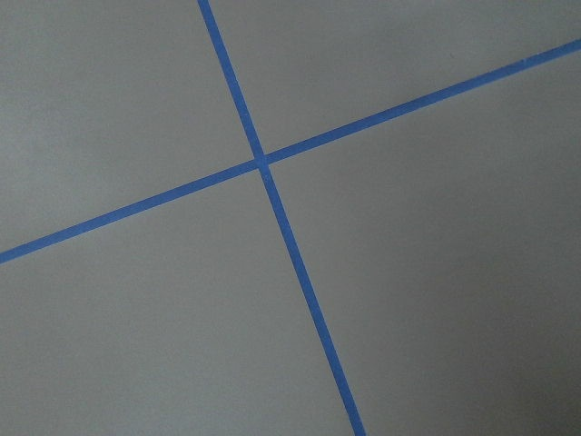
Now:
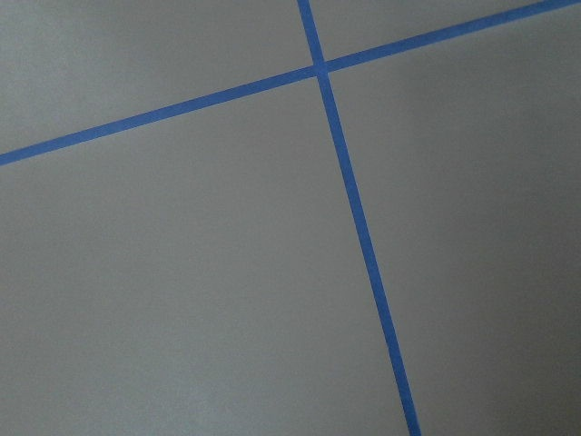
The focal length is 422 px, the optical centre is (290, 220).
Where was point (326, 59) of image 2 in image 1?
[265, 153]
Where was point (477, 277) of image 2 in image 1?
[424, 339]
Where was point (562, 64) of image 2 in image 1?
[476, 139]
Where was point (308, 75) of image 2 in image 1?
[250, 168]
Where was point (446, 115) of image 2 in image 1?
[378, 194]
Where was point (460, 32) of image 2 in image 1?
[383, 118]
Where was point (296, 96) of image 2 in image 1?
[241, 188]
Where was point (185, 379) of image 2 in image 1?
out of view
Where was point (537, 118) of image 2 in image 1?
[460, 189]
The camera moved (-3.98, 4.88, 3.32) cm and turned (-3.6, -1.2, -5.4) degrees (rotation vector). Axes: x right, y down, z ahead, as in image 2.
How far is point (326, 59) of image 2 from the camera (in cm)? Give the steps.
Match in image 1: (265, 153)
Lens distortion: small
With the camera's turn undone = (265, 153) rotated by (3.6, 1.2, 5.4) degrees = (281, 124)
Disparity in y = 124 - 59 = 65 px
Pixels from centre = 124 - 220 = -96 px
Depth = (focal length · move down - pixels from centre · move ahead) / disparity = (422 · 4.88 - (-96) · 3.32) / 65 = (2059.36 - (-318.72)) / 65 = 2378.08 / 65 = 36.6 cm
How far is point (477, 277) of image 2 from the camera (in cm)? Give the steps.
Match in image 1: (424, 339)
Lens distortion: small
With the camera's turn undone = (424, 339) rotated by (3.6, 1.2, 5.4) degrees = (421, 324)
Disparity in x = 421 - 477 = -56 px
Pixels from centre = 421 - 290 = 131 px
Depth = (focal length · move right - pixels from centre · move ahead) / disparity = (422 · (-3.98) - 131 · 3.32) / (-56) = (-1679.56 - 434.92) / (-56) = -2114.48 / (-56) = 37.8 cm
